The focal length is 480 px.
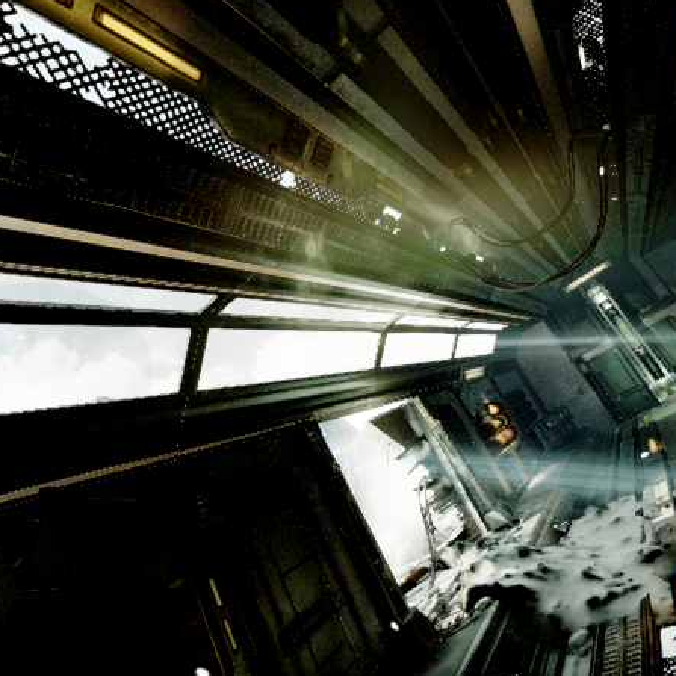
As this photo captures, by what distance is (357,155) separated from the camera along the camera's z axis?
4.28 m

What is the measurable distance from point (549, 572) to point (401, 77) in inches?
216

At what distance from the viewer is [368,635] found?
5096 millimetres

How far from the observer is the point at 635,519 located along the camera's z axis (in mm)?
6610

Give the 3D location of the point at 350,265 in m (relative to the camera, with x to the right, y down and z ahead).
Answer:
(0.14, -0.76, 4.89)

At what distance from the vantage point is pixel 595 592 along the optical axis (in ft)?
16.4

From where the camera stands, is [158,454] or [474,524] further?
[474,524]

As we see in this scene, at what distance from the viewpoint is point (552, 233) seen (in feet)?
31.7

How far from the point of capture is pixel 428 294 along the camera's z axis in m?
6.91

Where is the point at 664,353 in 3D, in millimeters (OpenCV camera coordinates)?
(10084, 441, 14204)

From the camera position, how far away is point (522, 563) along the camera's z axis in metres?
6.05

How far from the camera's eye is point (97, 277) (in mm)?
3168

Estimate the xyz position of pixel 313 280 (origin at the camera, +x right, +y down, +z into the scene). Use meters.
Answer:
(-0.22, -0.57, 4.68)

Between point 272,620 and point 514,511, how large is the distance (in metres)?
5.56

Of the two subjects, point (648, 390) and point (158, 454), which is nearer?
point (158, 454)

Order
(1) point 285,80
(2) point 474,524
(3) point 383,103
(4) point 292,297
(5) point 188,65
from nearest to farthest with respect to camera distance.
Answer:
(5) point 188,65, (1) point 285,80, (3) point 383,103, (4) point 292,297, (2) point 474,524

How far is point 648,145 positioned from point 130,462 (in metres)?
7.04

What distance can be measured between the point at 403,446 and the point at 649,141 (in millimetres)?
6341

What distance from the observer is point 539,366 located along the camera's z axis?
16157 millimetres

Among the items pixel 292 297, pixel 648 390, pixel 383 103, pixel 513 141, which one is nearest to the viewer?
pixel 383 103

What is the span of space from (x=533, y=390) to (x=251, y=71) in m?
15.5

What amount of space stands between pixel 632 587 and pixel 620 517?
7.59ft

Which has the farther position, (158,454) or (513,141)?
(513,141)
